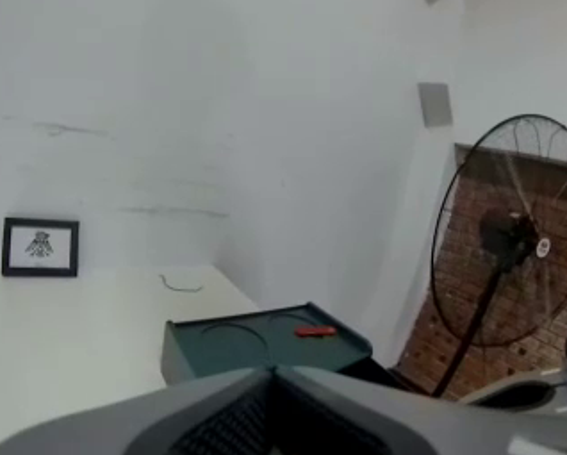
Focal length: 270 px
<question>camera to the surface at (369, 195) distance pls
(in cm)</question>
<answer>108.0 cm.</answer>
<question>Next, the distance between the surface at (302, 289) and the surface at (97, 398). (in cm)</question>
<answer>78.8 cm.</answer>
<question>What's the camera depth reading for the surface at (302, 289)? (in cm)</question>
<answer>96.1 cm.</answer>
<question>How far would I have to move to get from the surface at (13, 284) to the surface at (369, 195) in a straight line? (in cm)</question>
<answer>113.6 cm.</answer>
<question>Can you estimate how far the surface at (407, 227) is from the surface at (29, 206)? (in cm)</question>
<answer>151.7 cm.</answer>
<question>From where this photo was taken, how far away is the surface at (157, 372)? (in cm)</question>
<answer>29.7 cm.</answer>
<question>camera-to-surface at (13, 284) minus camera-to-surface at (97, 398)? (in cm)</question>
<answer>11.5 cm.</answer>
